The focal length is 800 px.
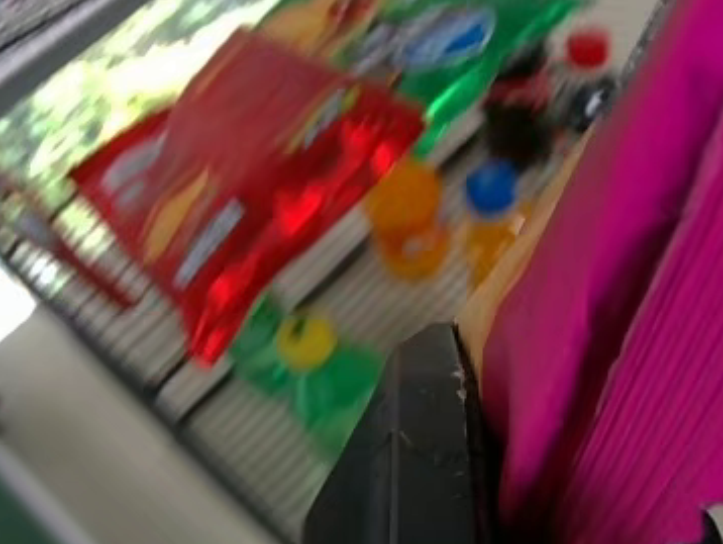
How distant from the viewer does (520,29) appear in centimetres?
37.9

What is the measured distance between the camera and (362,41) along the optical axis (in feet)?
1.448

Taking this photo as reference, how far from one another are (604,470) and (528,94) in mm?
500

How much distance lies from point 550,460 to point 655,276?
0.017m

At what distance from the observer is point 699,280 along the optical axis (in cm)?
5.6

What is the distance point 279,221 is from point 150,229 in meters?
0.082

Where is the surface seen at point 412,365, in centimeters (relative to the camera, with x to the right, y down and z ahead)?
(0.5, 0.9, 7.9)

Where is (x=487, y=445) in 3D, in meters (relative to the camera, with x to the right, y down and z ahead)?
(0.011, 0.016, 0.070)

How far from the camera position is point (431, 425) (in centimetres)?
6.9

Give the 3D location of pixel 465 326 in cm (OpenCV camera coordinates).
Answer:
(1.2, 0.6, 8.8)

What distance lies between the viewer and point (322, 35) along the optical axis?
0.451 meters

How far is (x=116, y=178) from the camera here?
17.58 inches

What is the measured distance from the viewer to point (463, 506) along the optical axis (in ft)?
0.199

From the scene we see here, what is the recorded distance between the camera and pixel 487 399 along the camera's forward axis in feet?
0.242

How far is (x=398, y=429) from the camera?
6.9 centimetres
